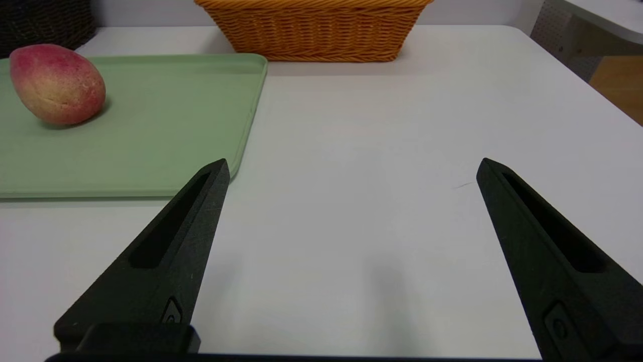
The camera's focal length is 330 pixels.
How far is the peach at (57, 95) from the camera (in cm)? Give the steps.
Physical span ~ 7.5 cm
Edges: (57, 46), (57, 124)
Span in pixels = 124 - 46 = 78 px
Depth = focal length * physical span / span in pixels = 330 * 7.5 / 78 = 31.7 cm
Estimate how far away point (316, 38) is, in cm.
41.7
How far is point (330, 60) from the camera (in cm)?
44.5
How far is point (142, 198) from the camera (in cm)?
26.0
